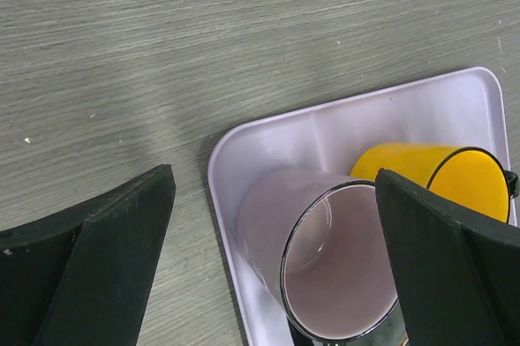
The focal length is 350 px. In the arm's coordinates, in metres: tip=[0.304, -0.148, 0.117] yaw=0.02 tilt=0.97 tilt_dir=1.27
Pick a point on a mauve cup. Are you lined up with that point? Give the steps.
Mauve cup: at (309, 235)
Spot straight below the gripper: (216, 161)
Error right in the picture ≈ 0.072 m
Error up in the picture ≈ -0.057 m
Picture right, in the arm's axes = (cos(yaw), sin(yaw)) = (cos(0.02), sin(0.02)) = (1.000, 0.020)
Picture up, in the arm's axes = (-sin(yaw), cos(yaw)) = (-0.020, 1.000)
Move = error right × picture right + error up × picture up = 0.072 × (1.000, 0.020) + (-0.057) × (-0.020, 1.000) = (0.073, -0.056) m
New position = tip + move = (0.304, -0.148) + (0.073, -0.056) = (0.377, -0.204) m
Distance to move = √(0.073² + (-0.056)²) = 0.092 m
Lined up (within 0.02 m)? 0.092 ≥ 0.02, so no
